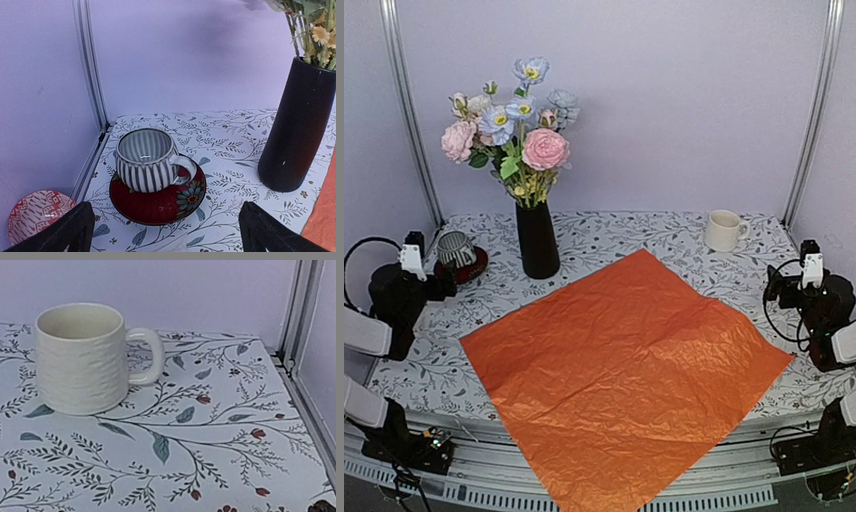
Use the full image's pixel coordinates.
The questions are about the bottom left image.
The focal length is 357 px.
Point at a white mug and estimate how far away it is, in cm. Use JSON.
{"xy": [84, 357], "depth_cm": 31.8}
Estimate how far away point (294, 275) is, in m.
0.48
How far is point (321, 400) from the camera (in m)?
0.44
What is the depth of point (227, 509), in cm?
25.7
